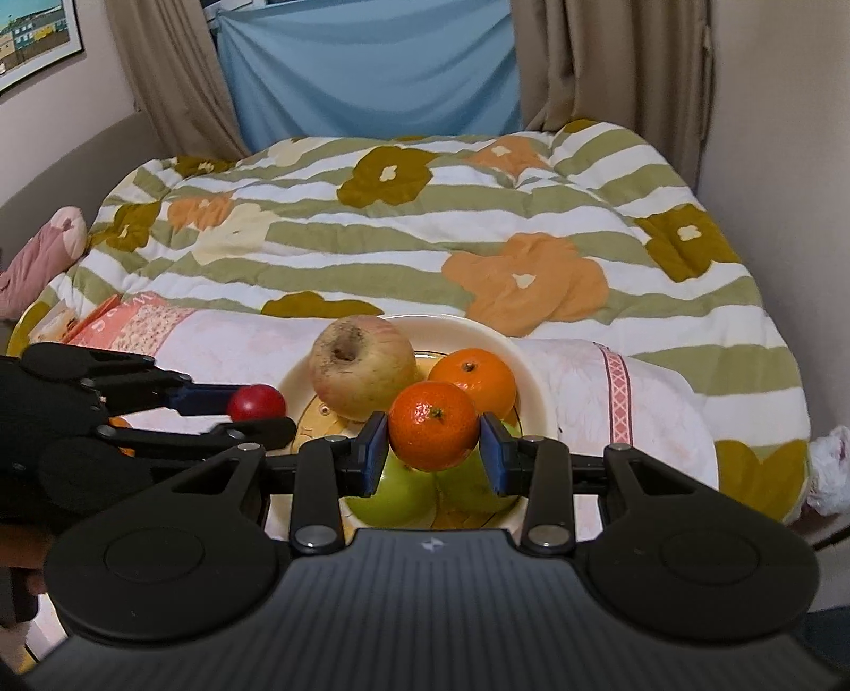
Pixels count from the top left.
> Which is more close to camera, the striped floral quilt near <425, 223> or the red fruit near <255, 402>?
red fruit
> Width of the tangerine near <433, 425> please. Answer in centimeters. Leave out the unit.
3.1
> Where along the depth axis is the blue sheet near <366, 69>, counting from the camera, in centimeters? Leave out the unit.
122.3
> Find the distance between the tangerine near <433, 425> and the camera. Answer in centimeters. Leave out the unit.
12.8
